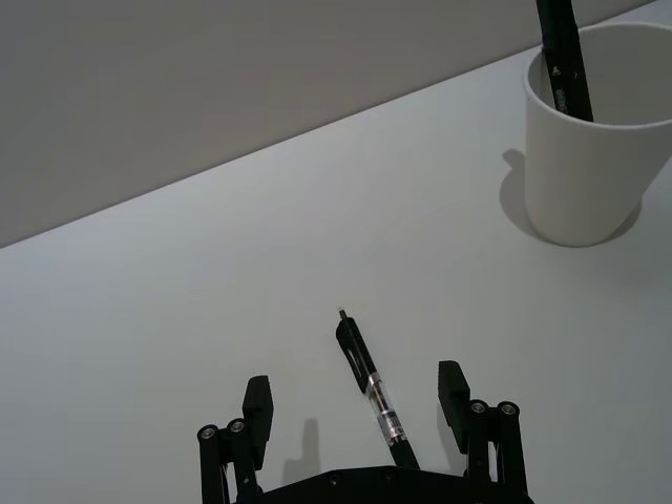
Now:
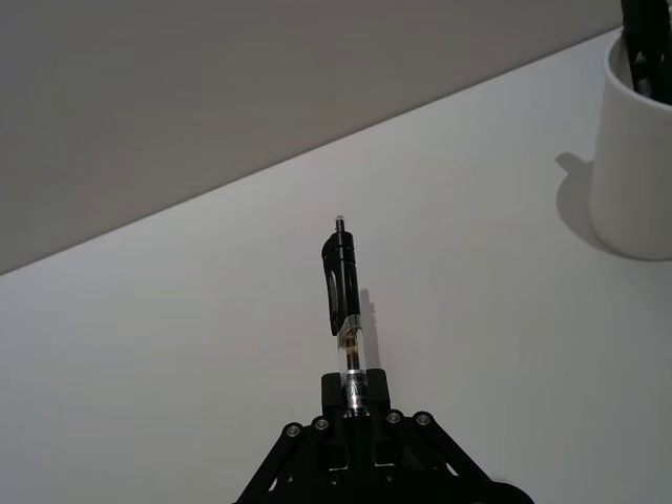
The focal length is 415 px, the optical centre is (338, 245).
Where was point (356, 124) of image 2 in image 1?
[322, 120]
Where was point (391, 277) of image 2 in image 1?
[348, 264]
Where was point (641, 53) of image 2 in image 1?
[556, 67]
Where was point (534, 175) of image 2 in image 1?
[481, 171]
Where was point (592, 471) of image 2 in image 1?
hidden
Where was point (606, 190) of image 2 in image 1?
[535, 186]
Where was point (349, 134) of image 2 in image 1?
[315, 130]
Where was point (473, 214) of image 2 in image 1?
[424, 206]
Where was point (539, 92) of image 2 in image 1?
[491, 92]
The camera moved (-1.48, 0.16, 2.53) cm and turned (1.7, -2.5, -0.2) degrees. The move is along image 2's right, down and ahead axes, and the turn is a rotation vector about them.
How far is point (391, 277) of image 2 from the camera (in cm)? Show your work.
In image 1: (348, 264)
Lens distortion: small
With the camera's turn undone = (348, 264) rotated by (-1.7, 2.5, 0.2) degrees = (366, 276)
Disparity in x = 366 - 391 = -25 px
Pixels from centre = 366 - 338 = 28 px
Depth = (focal length * move right - pixels from centre * move ahead) / disparity = (415 * (-1.48) - 28 * 2.53) / (-25) = (-614.2 - 70.84) / (-25) = -685.04 / (-25) = 27.4 cm
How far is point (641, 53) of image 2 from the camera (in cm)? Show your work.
In image 1: (556, 67)
Lens distortion: small
With the camera's turn undone = (556, 67) rotated by (-1.7, 2.5, 0.2) degrees = (577, 78)
Disparity in x = 577 - 641 = -64 px
Pixels from centre = 577 - 338 = 239 px
Depth = (focal length * move right - pixels from centre * move ahead) / disparity = (415 * (-1.48) - 239 * 2.53) / (-64) = (-614.2 - 604.67) / (-64) = -1218.87 / (-64) = 19.0 cm
